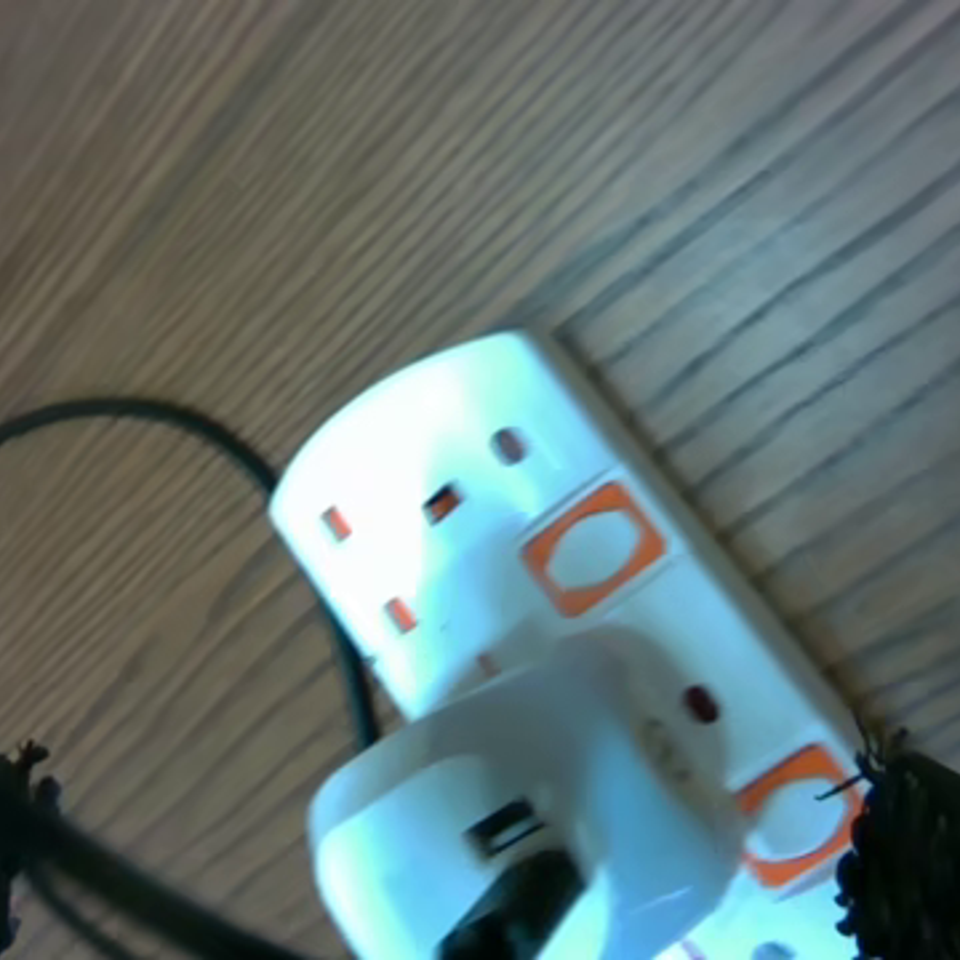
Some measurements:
**Question:** Is the small white rectangular power strip positioned less than 1.7 inches from the arm's fingertips? Return a boolean.
**Answer:** false

